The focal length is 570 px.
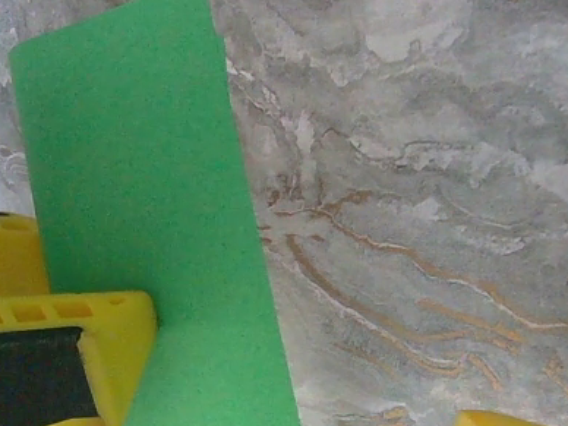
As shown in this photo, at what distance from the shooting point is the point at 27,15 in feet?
0.752

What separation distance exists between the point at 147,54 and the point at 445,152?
0.101 meters

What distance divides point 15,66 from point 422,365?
0.612ft

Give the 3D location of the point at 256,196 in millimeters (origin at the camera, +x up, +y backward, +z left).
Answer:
(4, -153, 7)

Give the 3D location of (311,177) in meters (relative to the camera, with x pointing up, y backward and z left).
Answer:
(0.008, -0.138, -0.006)

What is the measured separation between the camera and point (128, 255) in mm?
187

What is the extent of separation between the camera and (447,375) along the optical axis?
4.77 inches

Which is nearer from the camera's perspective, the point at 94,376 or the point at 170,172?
the point at 94,376

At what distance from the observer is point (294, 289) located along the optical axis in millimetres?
149

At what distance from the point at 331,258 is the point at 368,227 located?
0.014 meters

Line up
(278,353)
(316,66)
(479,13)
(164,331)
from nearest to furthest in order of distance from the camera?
(479,13) → (316,66) → (278,353) → (164,331)

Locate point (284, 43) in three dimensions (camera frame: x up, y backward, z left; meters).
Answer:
(0.040, -0.136, 0.000)

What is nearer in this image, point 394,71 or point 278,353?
point 394,71

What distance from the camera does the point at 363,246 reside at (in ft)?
0.429

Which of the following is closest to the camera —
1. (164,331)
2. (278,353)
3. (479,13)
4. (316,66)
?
(479,13)

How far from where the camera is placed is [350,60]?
124 mm

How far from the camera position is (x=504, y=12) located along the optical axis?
10.0 centimetres

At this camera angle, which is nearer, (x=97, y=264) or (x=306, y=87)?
(x=306, y=87)

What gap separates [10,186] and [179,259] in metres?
0.146

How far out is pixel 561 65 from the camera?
0.311 feet

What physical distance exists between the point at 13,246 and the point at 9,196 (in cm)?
9.1

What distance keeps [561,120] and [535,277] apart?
28 mm

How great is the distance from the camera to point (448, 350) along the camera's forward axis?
120 mm
